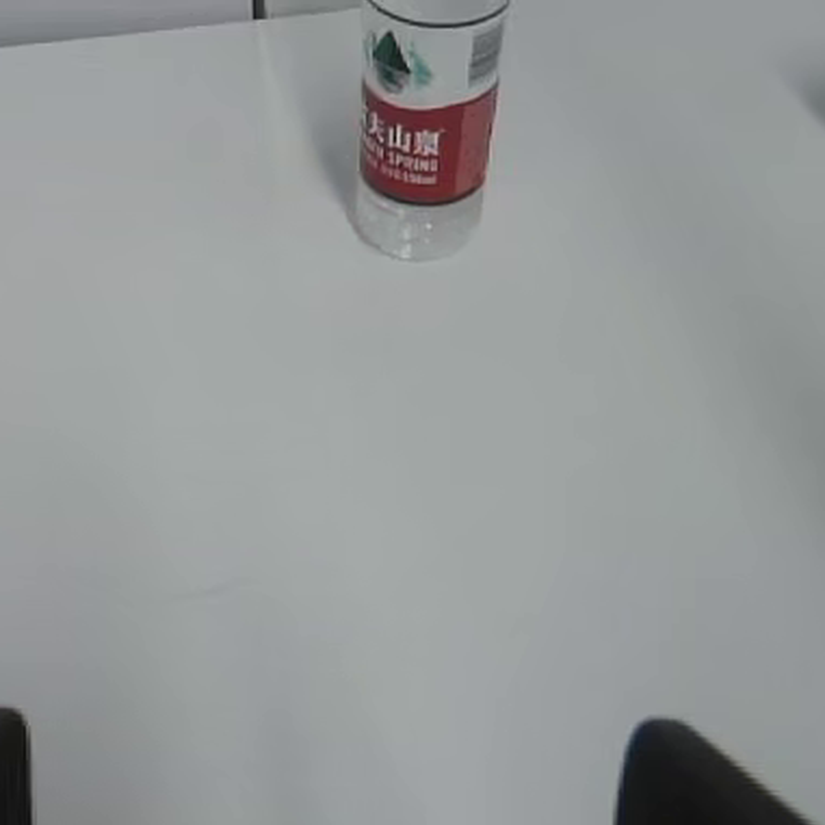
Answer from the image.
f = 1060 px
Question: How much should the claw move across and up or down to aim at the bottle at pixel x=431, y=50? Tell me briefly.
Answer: Jog 4.4 cm right and 8.0 cm up.

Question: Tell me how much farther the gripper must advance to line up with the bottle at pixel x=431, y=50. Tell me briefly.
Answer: Something like 37.4 cm.

